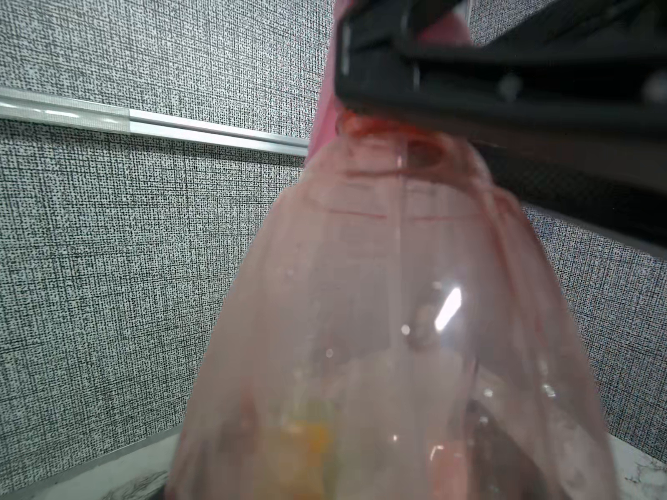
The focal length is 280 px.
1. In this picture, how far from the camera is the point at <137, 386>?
475 millimetres.
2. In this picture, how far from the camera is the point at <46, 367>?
412 millimetres.
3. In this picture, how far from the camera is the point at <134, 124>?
388 millimetres.
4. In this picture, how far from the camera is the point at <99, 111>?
365 millimetres.
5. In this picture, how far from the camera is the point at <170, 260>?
465 millimetres.
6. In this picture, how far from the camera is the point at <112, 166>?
404 millimetres.
